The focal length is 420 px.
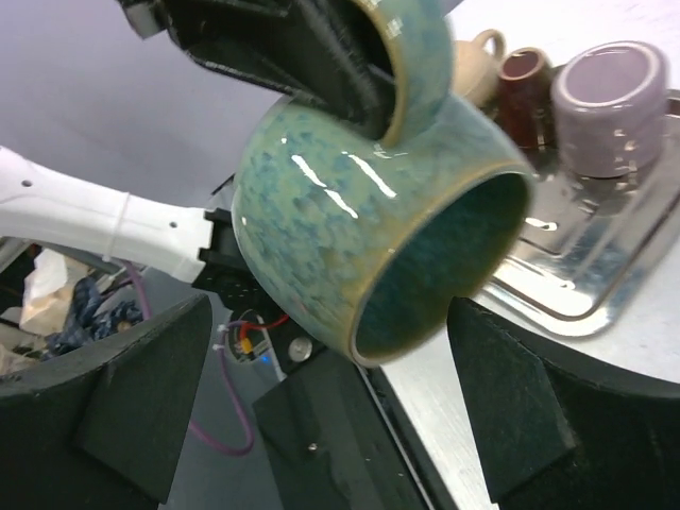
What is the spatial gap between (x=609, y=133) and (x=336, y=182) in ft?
1.09

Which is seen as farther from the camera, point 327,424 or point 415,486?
point 327,424

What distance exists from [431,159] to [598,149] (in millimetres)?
328

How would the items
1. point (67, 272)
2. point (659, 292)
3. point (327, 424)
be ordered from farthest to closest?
1. point (67, 272)
2. point (327, 424)
3. point (659, 292)

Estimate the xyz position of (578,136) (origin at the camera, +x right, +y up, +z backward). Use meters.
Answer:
(0.211, 0.103, -0.363)

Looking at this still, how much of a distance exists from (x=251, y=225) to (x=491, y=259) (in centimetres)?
10.1

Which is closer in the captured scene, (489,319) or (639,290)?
(489,319)

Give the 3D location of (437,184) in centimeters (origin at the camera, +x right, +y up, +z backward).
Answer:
(2.7, 1.9, -11.3)

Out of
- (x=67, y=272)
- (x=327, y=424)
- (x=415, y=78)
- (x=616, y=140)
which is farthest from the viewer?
(x=67, y=272)

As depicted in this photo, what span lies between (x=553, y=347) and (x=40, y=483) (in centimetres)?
10.2

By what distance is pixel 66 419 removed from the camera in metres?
0.07

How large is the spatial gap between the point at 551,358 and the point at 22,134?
0.69 meters

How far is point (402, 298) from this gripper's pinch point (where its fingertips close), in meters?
0.05

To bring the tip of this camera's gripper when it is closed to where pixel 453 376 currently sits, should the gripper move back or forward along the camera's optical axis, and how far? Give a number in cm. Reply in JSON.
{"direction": "forward", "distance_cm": 23.6}

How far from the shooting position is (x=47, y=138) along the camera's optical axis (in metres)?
0.57

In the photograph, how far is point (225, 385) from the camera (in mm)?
517

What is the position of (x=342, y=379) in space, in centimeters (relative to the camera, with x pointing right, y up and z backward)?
(0.5, -13.3, -44.2)

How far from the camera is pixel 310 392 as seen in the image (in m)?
0.45

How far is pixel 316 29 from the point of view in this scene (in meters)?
0.11

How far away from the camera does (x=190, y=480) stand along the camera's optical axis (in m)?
0.49

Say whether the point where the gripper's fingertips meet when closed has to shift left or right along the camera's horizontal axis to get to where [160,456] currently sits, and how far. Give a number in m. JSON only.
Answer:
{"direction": "left", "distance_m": 0.042}

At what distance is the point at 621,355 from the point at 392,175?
31.1 centimetres

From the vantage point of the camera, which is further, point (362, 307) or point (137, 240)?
point (137, 240)

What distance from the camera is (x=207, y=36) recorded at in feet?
0.47

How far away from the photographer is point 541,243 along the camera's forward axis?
39.7 centimetres

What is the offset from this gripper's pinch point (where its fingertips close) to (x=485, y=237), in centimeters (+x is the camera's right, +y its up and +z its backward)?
(6.5, 2.6, -2.8)

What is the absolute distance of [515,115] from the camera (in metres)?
0.42
